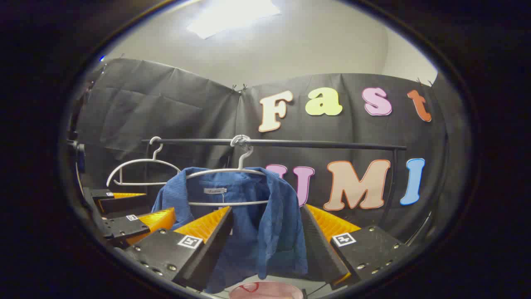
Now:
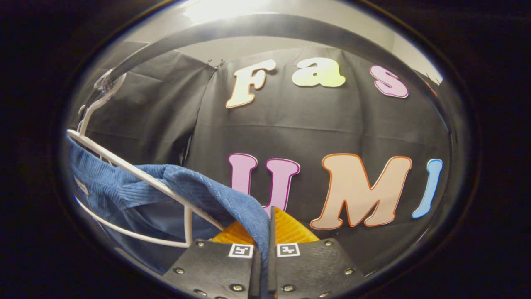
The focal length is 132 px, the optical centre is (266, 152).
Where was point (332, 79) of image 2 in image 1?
[333, 109]
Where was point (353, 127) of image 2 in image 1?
[346, 144]
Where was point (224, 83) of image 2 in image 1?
[252, 109]
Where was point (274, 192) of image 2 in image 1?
[299, 187]
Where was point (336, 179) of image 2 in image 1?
[336, 177]
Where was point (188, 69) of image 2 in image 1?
[219, 96]
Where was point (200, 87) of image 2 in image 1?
[232, 112]
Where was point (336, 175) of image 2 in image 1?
[336, 174]
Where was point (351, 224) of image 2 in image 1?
[351, 206]
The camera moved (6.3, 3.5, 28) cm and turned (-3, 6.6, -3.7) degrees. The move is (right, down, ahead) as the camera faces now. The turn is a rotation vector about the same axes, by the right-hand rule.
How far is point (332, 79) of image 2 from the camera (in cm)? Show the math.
Same point in image 1: (333, 109)
Lens distortion: too large to triangulate
Depth ≈ 42.1 cm
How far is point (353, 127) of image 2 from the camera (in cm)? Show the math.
Same point in image 1: (346, 144)
Lens distortion: too large to triangulate
Depth ≈ 36.6 cm
